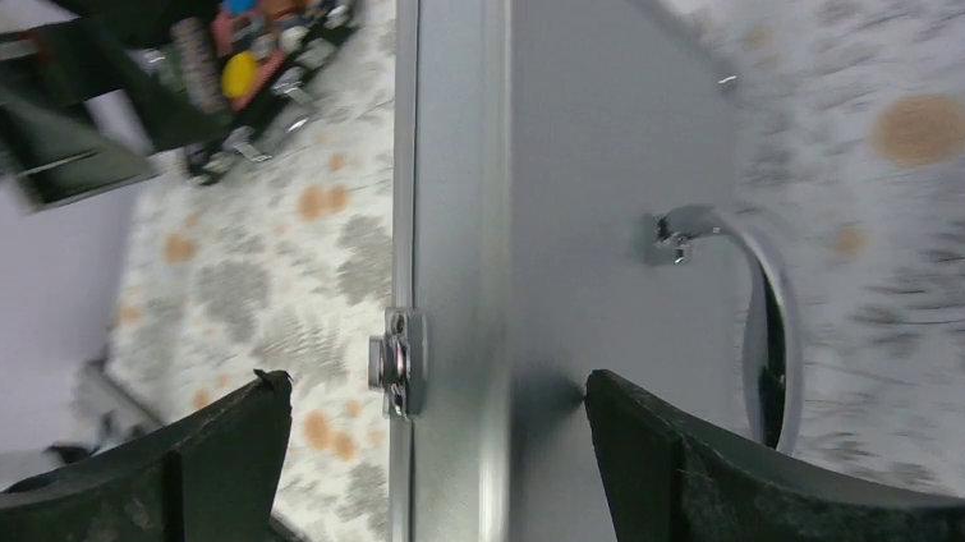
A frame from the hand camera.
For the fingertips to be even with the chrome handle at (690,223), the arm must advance 7.2 cm.
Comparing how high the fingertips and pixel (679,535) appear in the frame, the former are higher.
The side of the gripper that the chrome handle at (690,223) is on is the right.
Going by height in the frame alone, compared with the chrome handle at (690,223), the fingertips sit lower.
